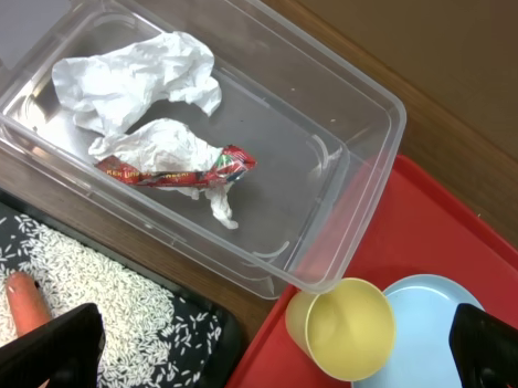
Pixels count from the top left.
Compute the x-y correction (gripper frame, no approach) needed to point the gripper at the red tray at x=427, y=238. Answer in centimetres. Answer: 17.2 cm to the right and 15.5 cm down
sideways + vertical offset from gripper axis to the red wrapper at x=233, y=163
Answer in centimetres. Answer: 3.9 cm to the left and 3.6 cm down
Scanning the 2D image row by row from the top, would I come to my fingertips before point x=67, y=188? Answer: no
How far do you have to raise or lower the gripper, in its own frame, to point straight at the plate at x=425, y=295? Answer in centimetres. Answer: 20.1 cm down
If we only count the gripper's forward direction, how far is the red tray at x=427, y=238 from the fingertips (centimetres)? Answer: 28.1 cm
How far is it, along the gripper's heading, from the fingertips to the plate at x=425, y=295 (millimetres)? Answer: 236 mm
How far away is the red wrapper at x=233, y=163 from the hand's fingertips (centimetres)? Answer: 21.9 cm
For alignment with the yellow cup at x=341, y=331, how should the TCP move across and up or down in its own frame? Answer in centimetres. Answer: 5.6 cm to the right and 17.7 cm down
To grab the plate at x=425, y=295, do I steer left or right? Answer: right
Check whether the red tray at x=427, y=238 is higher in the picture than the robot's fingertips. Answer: yes
